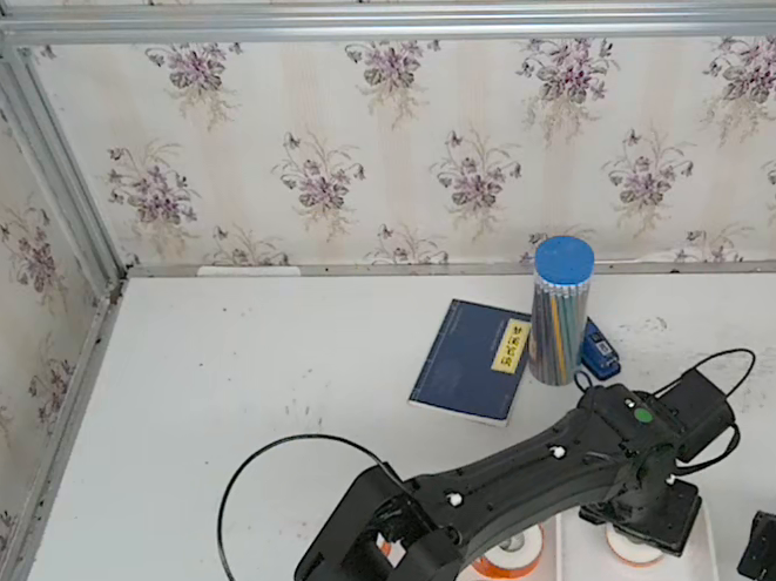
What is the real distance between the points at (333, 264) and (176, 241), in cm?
22.5
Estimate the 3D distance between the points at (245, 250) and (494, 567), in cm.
62.4
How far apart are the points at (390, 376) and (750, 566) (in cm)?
51.2
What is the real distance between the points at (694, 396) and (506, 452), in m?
0.209
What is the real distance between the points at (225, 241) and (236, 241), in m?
0.015
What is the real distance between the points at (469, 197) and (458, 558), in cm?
73.5
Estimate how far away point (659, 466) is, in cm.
69.3
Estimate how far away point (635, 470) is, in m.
0.671
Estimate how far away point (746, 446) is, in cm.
107.9
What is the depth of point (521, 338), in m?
1.142
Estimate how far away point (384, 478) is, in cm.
57.5
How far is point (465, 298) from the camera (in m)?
1.199
